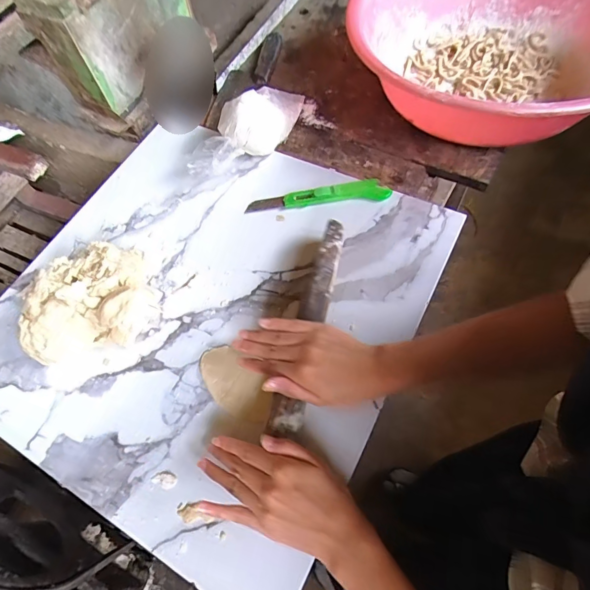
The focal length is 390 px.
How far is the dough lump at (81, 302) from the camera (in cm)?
46.6
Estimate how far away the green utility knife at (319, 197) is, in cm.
53.0
